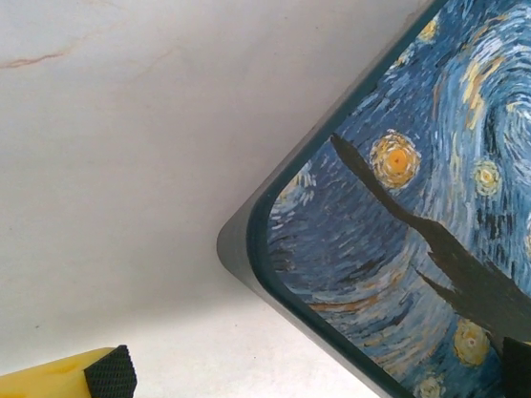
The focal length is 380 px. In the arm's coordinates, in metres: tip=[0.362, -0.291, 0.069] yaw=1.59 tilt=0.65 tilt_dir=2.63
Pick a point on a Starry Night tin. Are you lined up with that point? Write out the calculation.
Starry Night tin: pixel (434, 227)
Spot straight below the gripper: (260, 331)
Gap right in the image ≈ 0.022 m
Gap up in the image ≈ 0.034 m
Image right, in the arm's axes = (cos(yaw), sin(yaw)) = (cos(1.59), sin(1.59)) = (-0.019, 1.000)
Image up, in the arm's axes = (-sin(yaw), cos(yaw)) = (-1.000, -0.019)
Move = gap right × image right + gap up × image up = 0.022 × (-0.019, 1.000) + 0.034 × (-1.000, -0.019) = (-0.034, 0.021) m
New position = tip + move = (0.362, -0.291) + (-0.034, 0.021) = (0.328, -0.270) m
Length of the move = √((-0.034)² + 0.021²) = 0.040 m
Lined up (within 0.02 m)? 0.040 ≥ 0.02, so no
